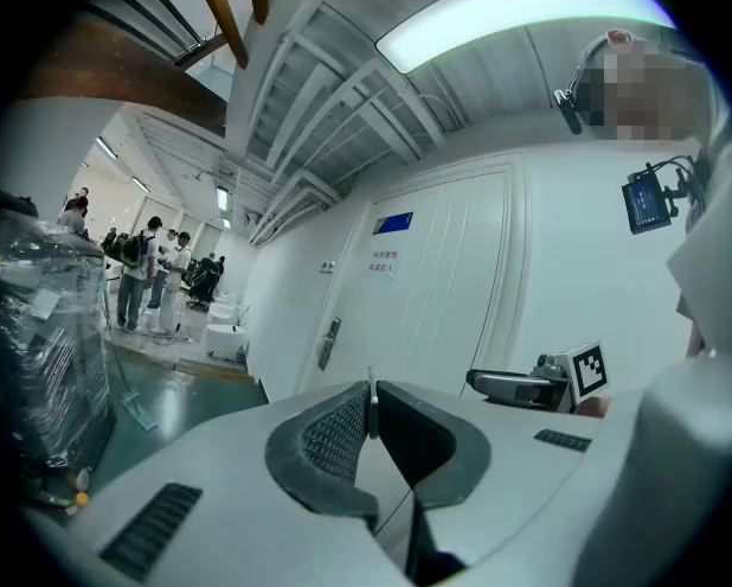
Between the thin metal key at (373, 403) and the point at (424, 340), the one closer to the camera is the thin metal key at (373, 403).
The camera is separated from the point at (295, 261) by 2148 millimetres.
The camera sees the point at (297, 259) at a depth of 2102 millimetres.
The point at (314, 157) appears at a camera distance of 1272 millimetres.
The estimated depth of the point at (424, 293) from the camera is 725 millimetres.
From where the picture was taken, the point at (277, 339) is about 1763 millimetres away.
